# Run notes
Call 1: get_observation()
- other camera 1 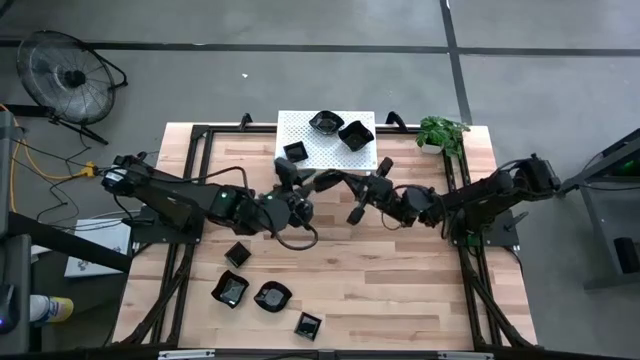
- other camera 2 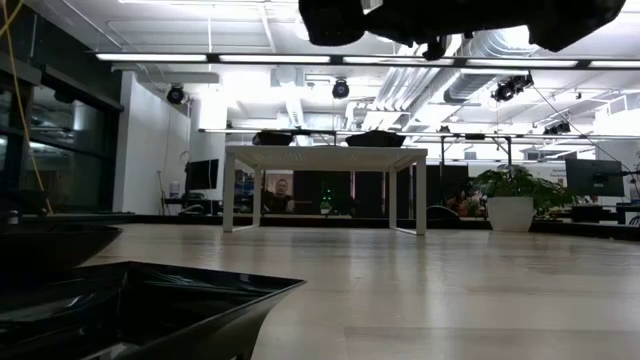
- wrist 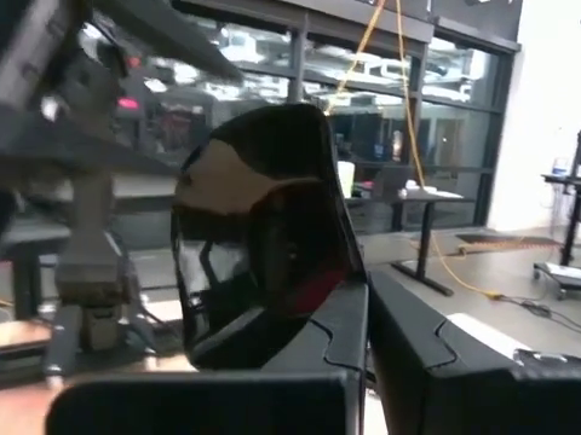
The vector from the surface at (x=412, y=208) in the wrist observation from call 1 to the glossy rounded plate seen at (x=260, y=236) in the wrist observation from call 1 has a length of 4.7 metres.
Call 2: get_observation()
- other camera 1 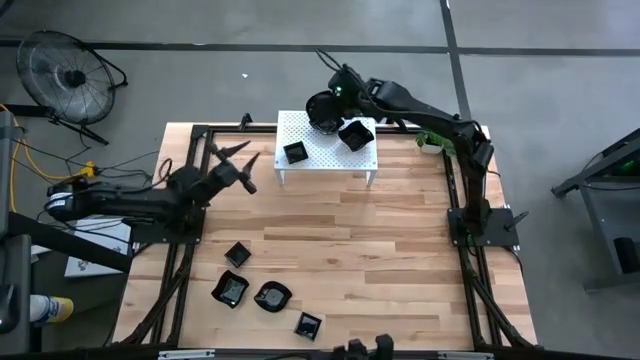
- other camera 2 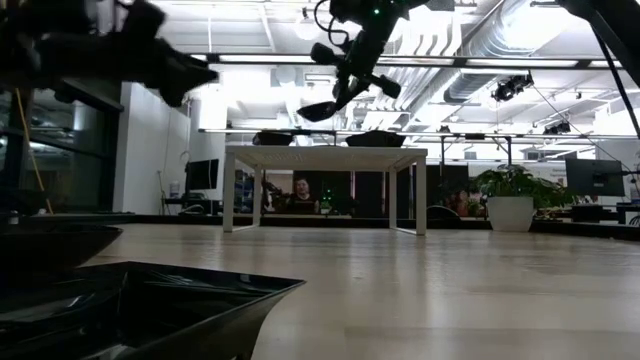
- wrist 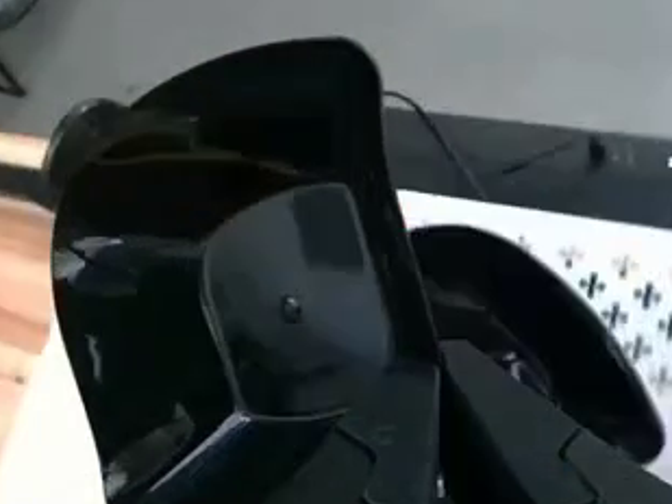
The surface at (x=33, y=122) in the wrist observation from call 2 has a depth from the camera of 1.8 metres.
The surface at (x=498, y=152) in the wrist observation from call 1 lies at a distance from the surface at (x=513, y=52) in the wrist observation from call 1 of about 1.2 metres.
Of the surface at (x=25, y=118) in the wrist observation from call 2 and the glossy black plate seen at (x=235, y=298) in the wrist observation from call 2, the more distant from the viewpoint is the surface at (x=25, y=118) in the wrist observation from call 2.
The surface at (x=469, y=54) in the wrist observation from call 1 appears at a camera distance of 4.5 metres.
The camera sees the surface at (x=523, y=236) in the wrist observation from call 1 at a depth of 4.9 metres.
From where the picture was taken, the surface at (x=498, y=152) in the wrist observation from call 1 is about 4.8 metres away.
